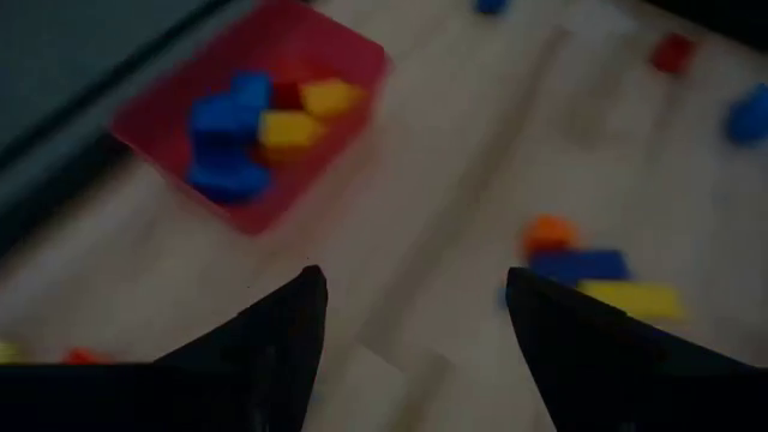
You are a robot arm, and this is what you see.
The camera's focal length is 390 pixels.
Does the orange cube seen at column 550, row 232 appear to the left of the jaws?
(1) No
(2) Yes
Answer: 1
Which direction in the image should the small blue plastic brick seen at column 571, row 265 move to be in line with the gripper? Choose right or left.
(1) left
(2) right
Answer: 1
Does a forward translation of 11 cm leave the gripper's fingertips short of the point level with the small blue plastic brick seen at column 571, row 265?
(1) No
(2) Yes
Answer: 2
